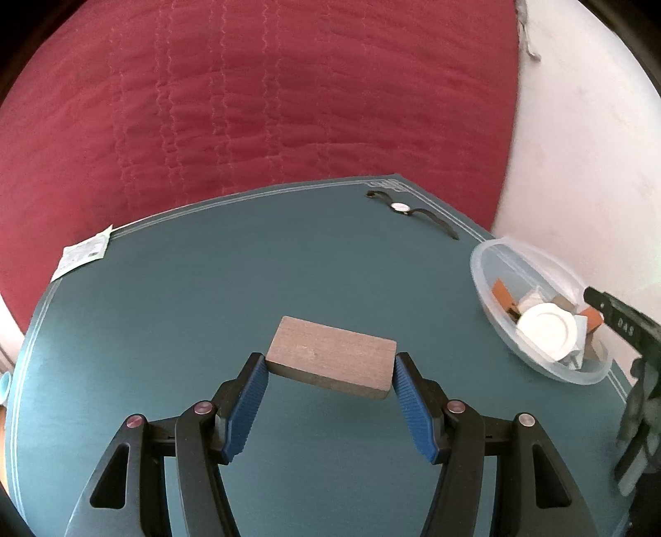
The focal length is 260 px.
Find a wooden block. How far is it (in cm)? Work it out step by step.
Position in the image: (326, 357)
Edges: (271, 344), (392, 372)
Size in pixels = √((392 - 271)² + (372 - 344)²) = 124 px
Real size ≈ 5.9 cm
Distance from the camera = focal length · real size / size in pixels = 260 · 5.9 / 124 = 12.4 cm
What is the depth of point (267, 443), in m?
0.14
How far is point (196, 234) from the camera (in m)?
0.33
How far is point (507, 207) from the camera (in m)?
0.76
